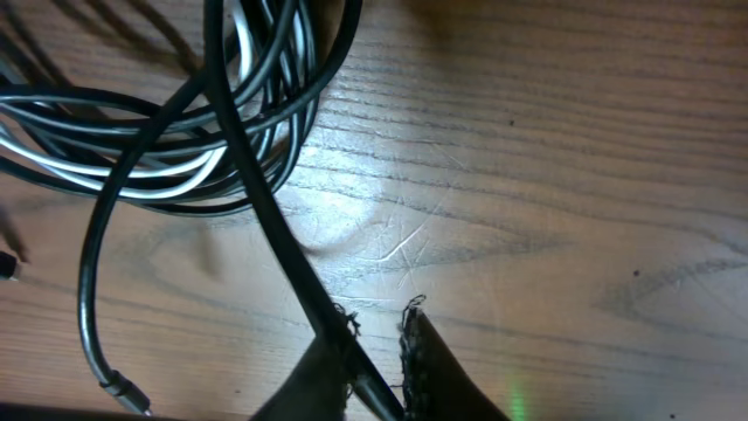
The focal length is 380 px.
Given the gripper's current pointing direction, how far ahead of the fingertips is the coil at <117, 176>? Give it in centimetres.
Answer: 4.7
How far above or below the gripper's pointing line does the coil at <117, 176> sit in the in-hand camera? Give it in centimetres. Positive means up.
Answer: 2.9
